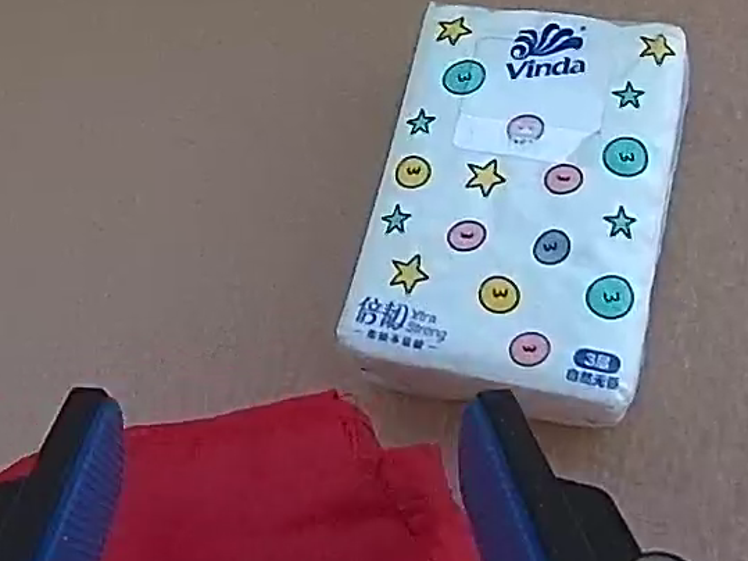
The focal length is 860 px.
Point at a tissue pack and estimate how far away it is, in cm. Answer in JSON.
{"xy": [510, 250], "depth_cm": 14.4}
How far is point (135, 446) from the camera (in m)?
0.145
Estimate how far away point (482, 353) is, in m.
0.141
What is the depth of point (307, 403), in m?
0.149
